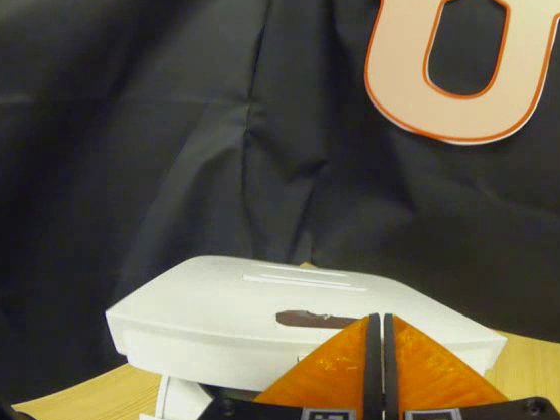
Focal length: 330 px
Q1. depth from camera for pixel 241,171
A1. Maybe 71.3 cm.

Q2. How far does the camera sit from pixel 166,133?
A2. 60.2 cm or so.

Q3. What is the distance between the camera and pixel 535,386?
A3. The depth is 34.2 cm.

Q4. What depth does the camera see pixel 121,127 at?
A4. Its depth is about 53.8 cm.

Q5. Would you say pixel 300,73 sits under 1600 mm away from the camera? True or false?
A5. True

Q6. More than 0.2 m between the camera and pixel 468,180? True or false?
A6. True

